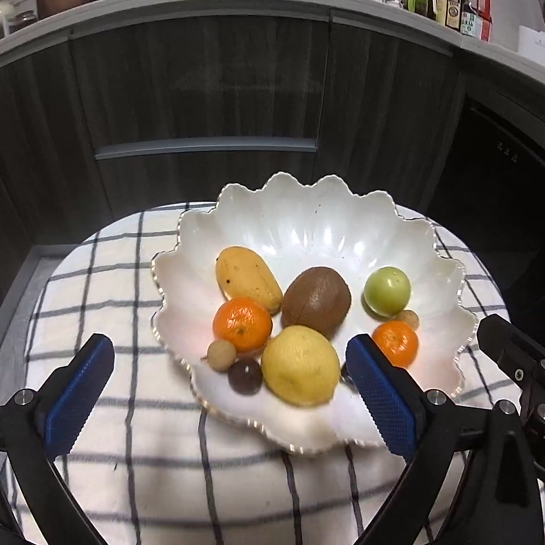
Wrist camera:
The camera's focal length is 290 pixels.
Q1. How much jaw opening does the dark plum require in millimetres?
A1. About 25 mm, judging by the image.

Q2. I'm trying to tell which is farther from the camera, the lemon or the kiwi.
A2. It's the kiwi.

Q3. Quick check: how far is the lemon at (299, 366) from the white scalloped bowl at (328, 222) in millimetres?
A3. The distance is about 200 mm.

